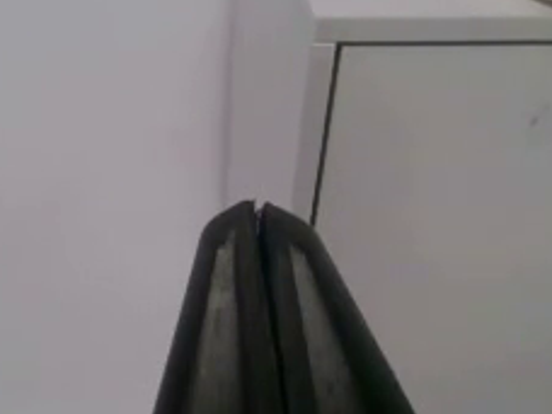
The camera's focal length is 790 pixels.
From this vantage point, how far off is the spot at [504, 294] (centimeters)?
35.2 cm
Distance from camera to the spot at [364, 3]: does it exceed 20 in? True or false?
false
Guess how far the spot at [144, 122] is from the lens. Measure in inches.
21.9 in
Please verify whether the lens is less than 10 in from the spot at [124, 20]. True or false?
false
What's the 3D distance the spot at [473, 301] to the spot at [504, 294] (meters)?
0.014 m
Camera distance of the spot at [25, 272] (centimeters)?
62.2 cm
